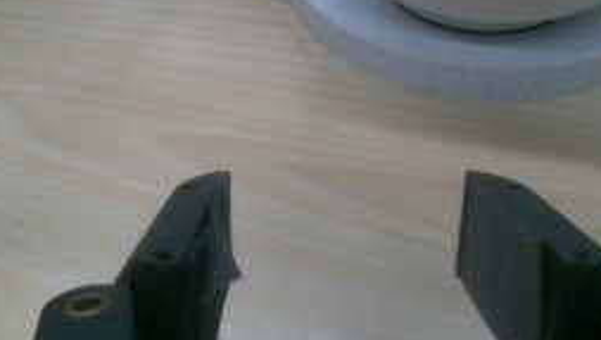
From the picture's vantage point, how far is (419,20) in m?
0.20

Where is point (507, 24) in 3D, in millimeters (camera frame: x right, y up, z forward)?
(72, 50, 180)

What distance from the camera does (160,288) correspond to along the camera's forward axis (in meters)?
0.07

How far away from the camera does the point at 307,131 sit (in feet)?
0.60

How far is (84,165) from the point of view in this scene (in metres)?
0.18

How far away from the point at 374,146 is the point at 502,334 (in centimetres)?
9.9

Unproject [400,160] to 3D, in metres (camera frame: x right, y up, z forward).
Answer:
(0.033, 0.003, 0.172)

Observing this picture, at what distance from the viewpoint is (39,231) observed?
16.4cm

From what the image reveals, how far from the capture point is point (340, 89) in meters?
0.20

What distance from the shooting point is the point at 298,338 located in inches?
5.31

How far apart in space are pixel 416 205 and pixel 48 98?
0.15 m

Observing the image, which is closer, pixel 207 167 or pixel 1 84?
pixel 207 167

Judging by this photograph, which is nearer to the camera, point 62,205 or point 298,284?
point 298,284

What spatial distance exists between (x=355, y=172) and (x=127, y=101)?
96mm

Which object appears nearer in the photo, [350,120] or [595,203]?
[595,203]

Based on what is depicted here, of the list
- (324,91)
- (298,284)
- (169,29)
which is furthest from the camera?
(169,29)

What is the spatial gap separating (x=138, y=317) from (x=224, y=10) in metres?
0.19

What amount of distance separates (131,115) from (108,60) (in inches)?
1.56

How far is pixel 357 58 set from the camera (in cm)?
20.1

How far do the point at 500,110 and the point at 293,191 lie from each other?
80 millimetres

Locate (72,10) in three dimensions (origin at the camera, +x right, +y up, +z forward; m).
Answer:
(-0.112, 0.078, 0.252)

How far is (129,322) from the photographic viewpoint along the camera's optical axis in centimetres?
6.3

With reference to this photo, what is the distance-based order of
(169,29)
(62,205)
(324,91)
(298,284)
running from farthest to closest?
(169,29) → (324,91) → (62,205) → (298,284)
